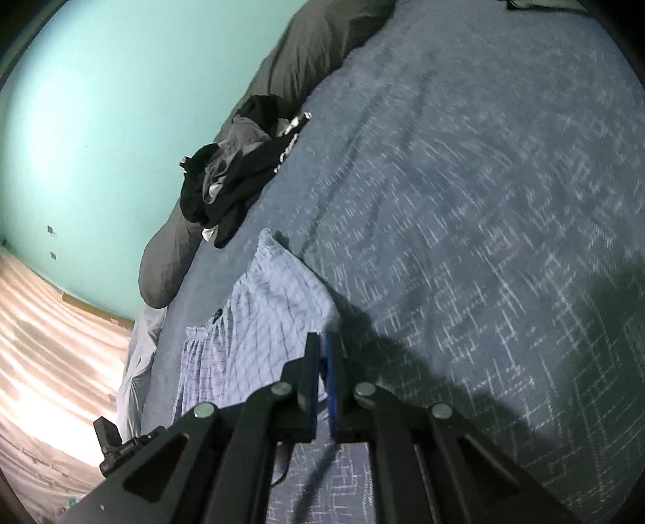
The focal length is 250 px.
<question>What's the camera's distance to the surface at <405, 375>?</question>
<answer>about 115 millimeters</answer>
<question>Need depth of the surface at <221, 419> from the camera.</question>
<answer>about 68 millimeters</answer>
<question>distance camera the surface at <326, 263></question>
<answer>about 204 millimeters</answer>
